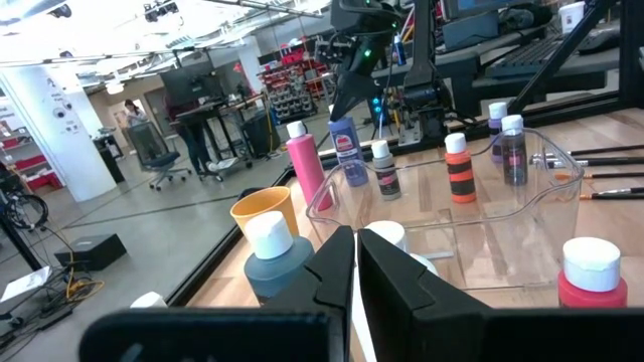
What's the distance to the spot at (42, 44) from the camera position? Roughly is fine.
The spot at (42, 44) has a depth from the camera of 377 cm.
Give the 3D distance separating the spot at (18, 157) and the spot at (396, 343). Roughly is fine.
A straight line from the spot at (18, 157) to the spot at (396, 343) would be 532 cm long.
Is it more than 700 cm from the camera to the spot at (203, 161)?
no
